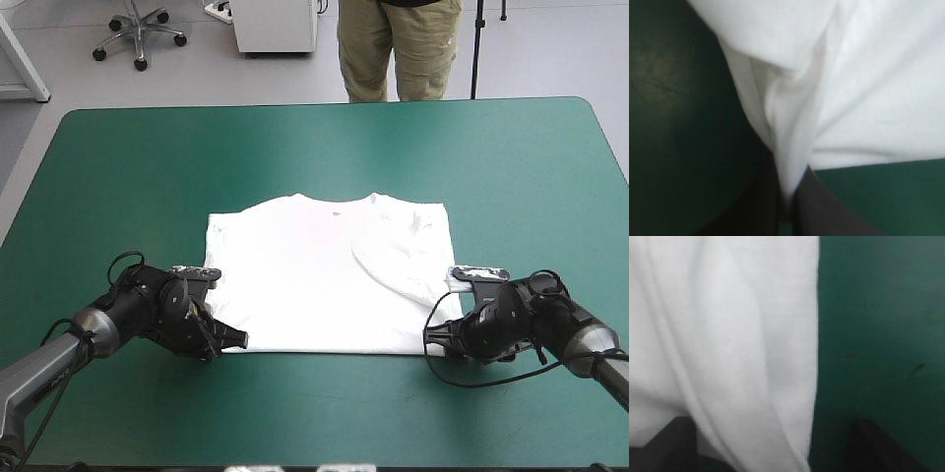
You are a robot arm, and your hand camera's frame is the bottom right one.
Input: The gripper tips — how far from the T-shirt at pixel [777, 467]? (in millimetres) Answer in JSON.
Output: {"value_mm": 7}
